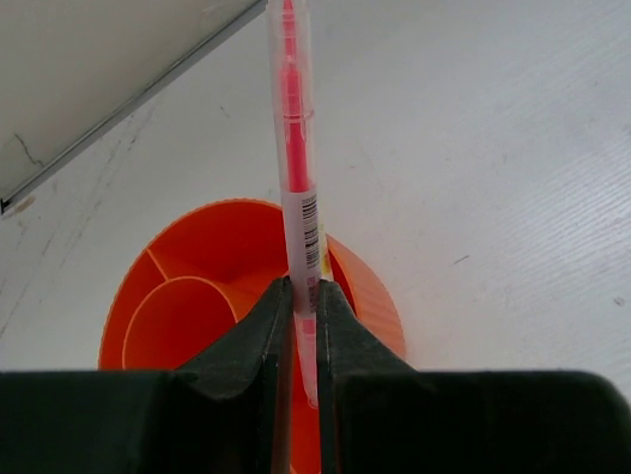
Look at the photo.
What's the depth of the orange cup at (369, 299) in this frame, in centimeters? Answer in JSON.
Answer: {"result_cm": 20.7}
Is the pink-red pen at (292, 138) more in the foreground than point (129, 362)? Answer in JSON.
Answer: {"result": true}
What's the depth to point (575, 305), in centimeters? Answer in JSON.
Answer: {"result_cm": 24.0}
What's the z-distance of point (253, 66) from the camera, in centimeters? Answer in JSON.
Answer: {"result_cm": 38.7}
Distance, the pink-red pen at (292, 138) to the orange cup at (369, 299), in centimeters? Answer in JSON.
Answer: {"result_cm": 9.9}
Compared with point (174, 360), is point (605, 71) farther from the camera? Answer in JSON.
Answer: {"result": true}
Estimate depth: point (16, 163). [centimeters] Answer in JSON.
Answer: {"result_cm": 48.8}
